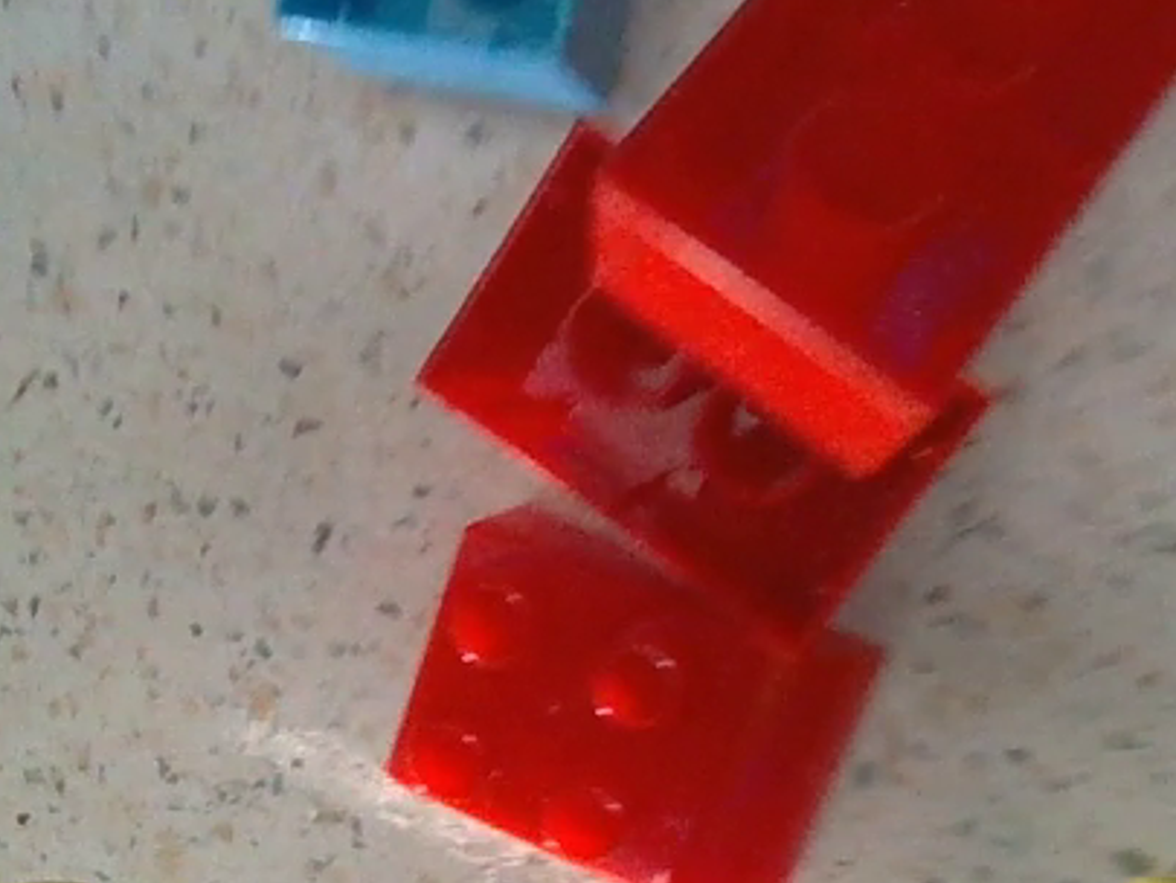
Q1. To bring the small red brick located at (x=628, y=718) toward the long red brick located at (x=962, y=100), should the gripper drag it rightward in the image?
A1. yes

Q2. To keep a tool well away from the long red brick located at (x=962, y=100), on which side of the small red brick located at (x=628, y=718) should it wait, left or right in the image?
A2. left

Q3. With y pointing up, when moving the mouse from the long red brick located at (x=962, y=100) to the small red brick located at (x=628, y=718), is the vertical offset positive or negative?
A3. negative

